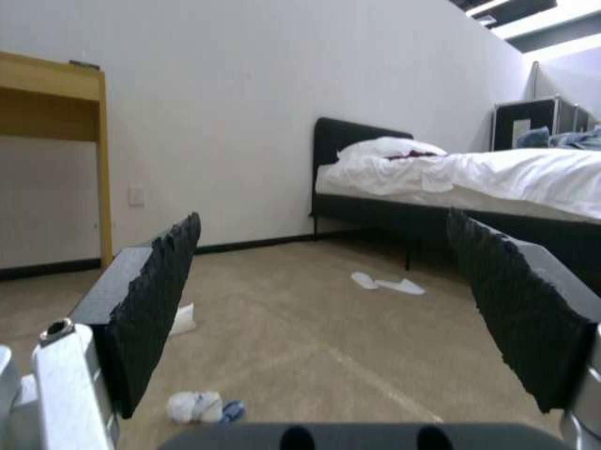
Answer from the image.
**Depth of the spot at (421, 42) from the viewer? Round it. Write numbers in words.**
Eleven feet.

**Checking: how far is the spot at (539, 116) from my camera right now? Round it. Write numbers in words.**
Thirteen feet.

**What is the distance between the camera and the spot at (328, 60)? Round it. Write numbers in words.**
Nine feet.

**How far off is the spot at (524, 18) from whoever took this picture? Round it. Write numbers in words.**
Nineteen feet.

